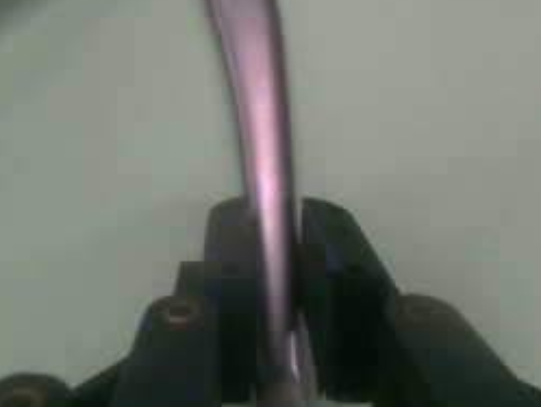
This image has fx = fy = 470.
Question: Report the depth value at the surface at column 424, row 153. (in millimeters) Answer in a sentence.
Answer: Along the camera's viewing axis, the surface at column 424, row 153 is 128 millimeters out.

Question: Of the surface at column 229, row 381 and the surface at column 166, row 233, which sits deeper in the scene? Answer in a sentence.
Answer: Of the surface at column 229, row 381 and the surface at column 166, row 233, the one with the larger depth is the surface at column 166, row 233.

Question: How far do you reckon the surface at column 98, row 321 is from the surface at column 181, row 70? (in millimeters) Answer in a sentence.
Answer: A string stretched from the surface at column 98, row 321 to the surface at column 181, row 70 would measure 65 millimeters.

